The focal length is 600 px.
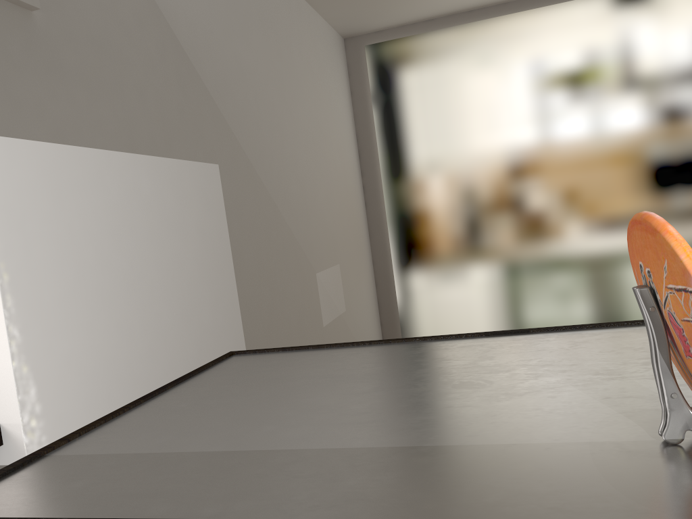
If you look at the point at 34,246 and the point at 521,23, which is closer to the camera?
the point at 34,246

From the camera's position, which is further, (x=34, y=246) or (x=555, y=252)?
(x=555, y=252)

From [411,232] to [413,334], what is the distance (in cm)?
77

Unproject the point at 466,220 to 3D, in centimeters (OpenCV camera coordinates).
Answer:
(87, -28, 434)

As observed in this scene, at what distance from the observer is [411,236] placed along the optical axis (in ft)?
14.6

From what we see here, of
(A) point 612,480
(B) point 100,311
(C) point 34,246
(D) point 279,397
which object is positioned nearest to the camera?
(A) point 612,480

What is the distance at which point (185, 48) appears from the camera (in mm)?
2169

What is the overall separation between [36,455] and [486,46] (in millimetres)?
4147

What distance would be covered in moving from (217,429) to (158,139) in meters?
1.44

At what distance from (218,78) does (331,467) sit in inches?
84.0

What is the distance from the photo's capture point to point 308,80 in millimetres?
3539

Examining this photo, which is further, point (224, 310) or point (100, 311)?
point (224, 310)

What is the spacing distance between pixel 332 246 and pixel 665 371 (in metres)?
3.17

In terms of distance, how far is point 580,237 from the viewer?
13.6 ft

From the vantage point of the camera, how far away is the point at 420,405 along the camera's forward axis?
68 centimetres

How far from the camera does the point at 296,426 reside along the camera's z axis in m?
0.67

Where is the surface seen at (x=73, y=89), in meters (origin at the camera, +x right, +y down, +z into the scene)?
(-0.72, -0.45, 1.57)

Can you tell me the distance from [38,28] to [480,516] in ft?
5.09

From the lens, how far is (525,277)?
168 inches

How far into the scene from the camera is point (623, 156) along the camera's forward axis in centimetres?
403

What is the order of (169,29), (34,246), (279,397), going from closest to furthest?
(279,397)
(34,246)
(169,29)

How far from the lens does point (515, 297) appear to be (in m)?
4.30

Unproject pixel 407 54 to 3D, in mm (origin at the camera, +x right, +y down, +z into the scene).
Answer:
(444, -1491, 4356)
